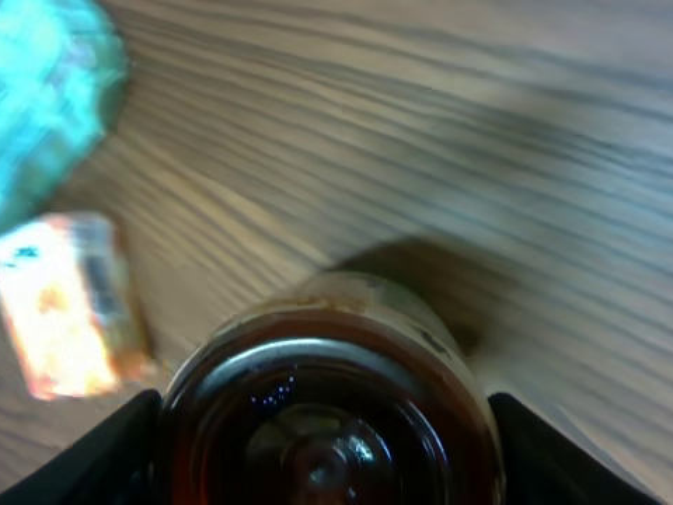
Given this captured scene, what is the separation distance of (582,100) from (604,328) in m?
0.068

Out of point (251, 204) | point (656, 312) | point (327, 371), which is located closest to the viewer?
point (327, 371)

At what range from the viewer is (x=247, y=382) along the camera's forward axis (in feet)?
0.251

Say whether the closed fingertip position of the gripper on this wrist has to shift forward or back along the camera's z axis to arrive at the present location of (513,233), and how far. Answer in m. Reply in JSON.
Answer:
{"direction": "forward", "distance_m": 0.048}

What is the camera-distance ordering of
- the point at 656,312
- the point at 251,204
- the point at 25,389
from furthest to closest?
1. the point at 25,389
2. the point at 251,204
3. the point at 656,312

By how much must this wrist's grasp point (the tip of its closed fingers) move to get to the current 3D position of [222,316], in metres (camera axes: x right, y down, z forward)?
(-0.047, -0.008, 0.094)

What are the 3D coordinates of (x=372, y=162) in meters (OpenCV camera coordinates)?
(0.012, -0.031, 0.158)

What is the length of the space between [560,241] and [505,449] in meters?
0.081

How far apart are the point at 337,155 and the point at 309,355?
4.02 inches

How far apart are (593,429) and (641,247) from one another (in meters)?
0.058

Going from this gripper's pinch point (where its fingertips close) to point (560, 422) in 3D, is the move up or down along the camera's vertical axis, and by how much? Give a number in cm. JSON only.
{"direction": "down", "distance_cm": 2.0}

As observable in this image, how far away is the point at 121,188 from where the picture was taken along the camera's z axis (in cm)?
20.2

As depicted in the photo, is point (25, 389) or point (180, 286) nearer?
point (180, 286)

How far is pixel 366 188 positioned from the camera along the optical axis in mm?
160

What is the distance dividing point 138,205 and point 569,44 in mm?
175

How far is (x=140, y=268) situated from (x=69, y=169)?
2.36 inches

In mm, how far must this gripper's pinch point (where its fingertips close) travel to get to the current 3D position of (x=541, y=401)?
84

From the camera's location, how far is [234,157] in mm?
179

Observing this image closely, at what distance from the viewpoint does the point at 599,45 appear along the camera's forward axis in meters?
0.129

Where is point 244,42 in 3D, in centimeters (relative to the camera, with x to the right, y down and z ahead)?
(-3.5, -8.0, 17.2)

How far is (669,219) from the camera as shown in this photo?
12.7 centimetres

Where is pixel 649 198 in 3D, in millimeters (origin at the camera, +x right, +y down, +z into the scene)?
(89, -15, 128)

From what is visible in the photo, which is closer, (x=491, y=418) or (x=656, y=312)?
(x=491, y=418)

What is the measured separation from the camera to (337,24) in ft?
0.518

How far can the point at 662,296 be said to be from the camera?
0.130 meters

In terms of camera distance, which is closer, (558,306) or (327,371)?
(327,371)

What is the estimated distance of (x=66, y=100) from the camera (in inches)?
7.15
